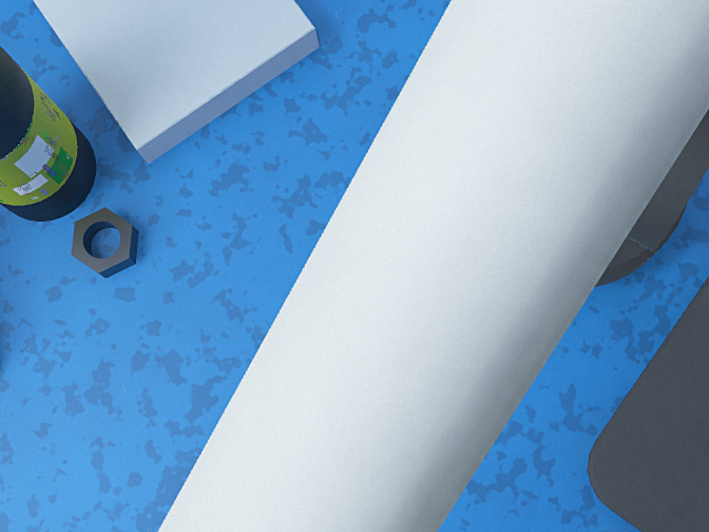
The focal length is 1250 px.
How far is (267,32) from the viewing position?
0.683 meters

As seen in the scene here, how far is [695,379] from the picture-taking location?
2.155 ft

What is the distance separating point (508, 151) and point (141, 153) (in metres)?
0.425

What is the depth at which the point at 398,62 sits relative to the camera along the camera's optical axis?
2.323 ft

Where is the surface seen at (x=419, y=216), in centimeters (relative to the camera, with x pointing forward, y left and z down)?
(29.9, -1.6, -1.2)

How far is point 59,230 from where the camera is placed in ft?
2.300

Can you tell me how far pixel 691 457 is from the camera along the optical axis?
65.0cm

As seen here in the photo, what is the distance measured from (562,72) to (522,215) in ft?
0.113

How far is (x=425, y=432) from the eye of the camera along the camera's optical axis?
12.34 inches

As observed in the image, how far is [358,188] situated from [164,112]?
1.249ft

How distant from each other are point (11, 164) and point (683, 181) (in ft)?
1.027

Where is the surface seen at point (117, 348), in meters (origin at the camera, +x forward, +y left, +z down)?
(0.687, 0.130, 0.046)

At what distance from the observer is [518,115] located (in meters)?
0.287

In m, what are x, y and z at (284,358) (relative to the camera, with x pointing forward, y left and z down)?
(0.324, 0.018, 0.024)

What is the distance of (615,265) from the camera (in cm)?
64.5

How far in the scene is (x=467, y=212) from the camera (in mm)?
294
